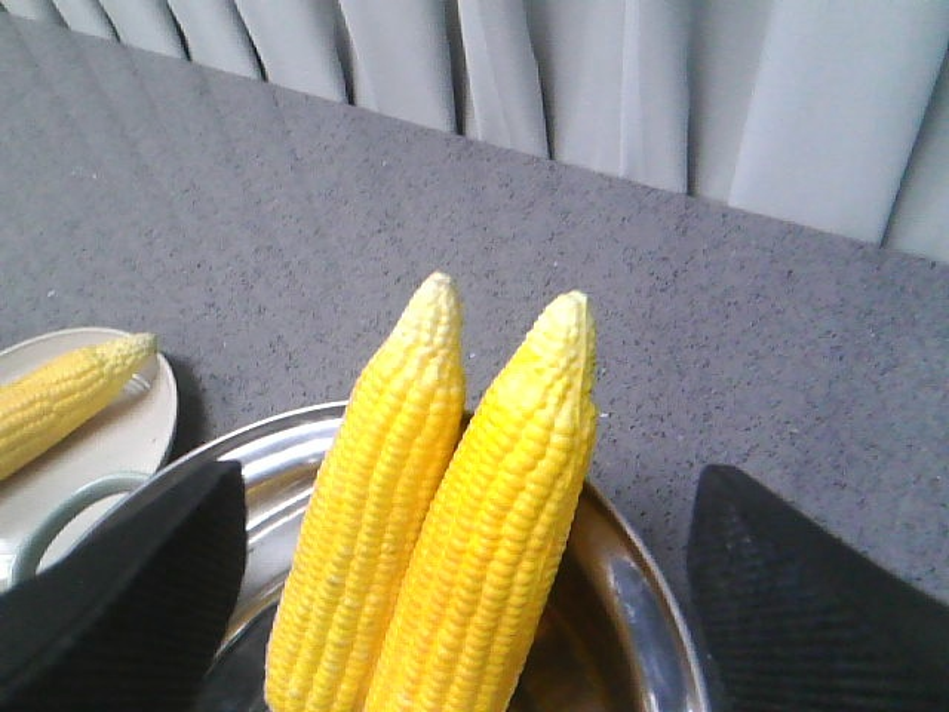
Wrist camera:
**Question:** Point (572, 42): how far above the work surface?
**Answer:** Its height is 8.6 cm.

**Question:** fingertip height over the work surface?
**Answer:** The drop is 24.9 cm.

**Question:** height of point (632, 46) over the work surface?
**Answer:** Its height is 11.3 cm.

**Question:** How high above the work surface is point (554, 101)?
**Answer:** Its height is 4.0 cm.

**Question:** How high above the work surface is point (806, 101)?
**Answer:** Its height is 9.1 cm.

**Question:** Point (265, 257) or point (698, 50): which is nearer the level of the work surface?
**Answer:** It's point (265, 257).

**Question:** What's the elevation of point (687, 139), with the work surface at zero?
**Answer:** Its height is 4.2 cm.

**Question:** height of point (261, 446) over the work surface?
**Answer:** Its height is 12.6 cm.

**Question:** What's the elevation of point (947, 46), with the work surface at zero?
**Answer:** It's 13.5 cm up.

